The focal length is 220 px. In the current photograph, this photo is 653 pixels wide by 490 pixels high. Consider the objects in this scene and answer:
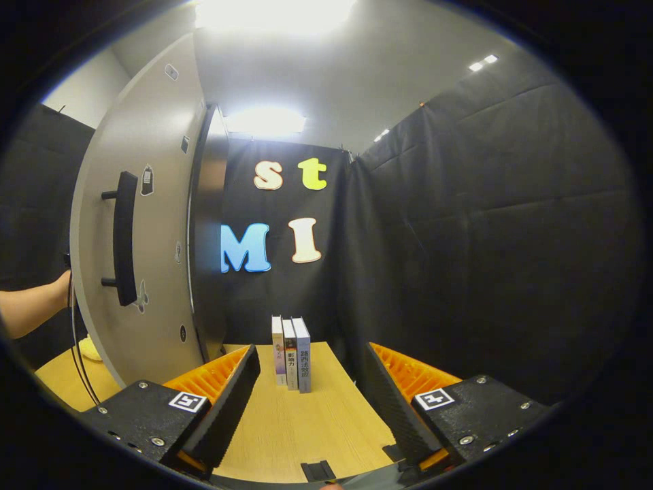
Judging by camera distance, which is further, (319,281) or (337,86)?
(337,86)

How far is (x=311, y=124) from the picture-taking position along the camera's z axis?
8.759 ft

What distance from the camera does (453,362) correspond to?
54.6cm

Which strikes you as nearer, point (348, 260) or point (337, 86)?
point (348, 260)

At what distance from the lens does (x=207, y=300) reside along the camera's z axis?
1.685 ft

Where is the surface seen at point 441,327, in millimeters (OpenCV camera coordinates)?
(407, 319, 632)

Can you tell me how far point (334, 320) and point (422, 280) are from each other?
2.011 ft

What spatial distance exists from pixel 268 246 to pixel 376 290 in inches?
24.47

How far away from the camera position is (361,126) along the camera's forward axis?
2.678 meters

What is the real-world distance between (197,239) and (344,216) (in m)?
0.934

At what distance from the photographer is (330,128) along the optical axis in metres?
2.781

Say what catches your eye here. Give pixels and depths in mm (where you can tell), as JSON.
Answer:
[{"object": "dark bar handle", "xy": [124, 238], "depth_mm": 132}, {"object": "light wooden table", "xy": [296, 422]}]

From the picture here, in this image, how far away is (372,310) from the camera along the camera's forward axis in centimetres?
101.6

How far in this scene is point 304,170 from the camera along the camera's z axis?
4.329 ft

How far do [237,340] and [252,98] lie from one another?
2849 millimetres

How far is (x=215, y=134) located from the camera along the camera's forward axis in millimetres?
486

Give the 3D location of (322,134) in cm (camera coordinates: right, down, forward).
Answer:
(-3.6, -193.4, 297.1)

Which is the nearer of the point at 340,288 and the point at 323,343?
the point at 323,343
